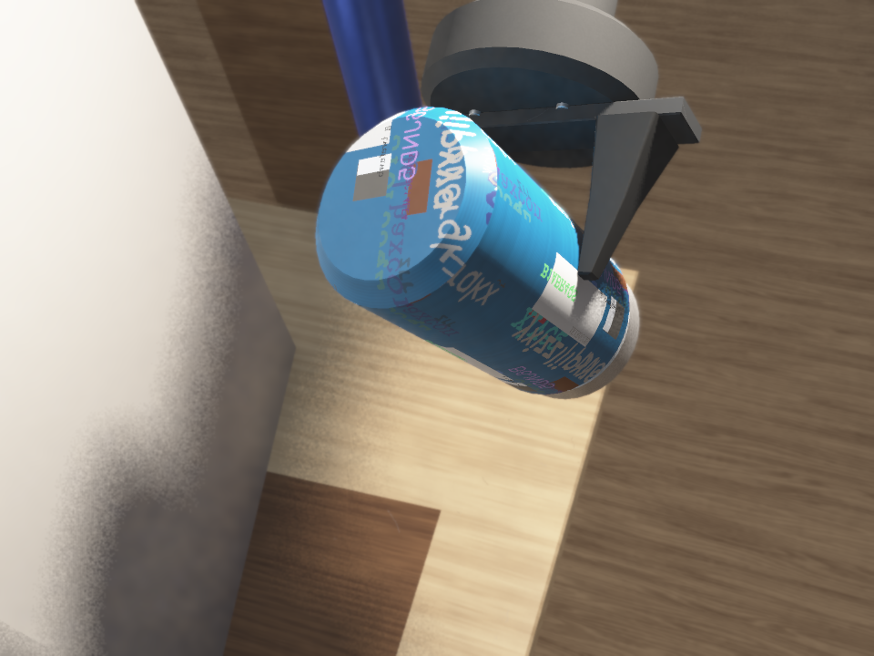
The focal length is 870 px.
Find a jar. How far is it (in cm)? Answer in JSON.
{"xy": [472, 257], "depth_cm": 22.7}
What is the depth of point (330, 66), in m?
1.75
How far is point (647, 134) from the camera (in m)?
0.27
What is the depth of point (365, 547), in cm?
63.1
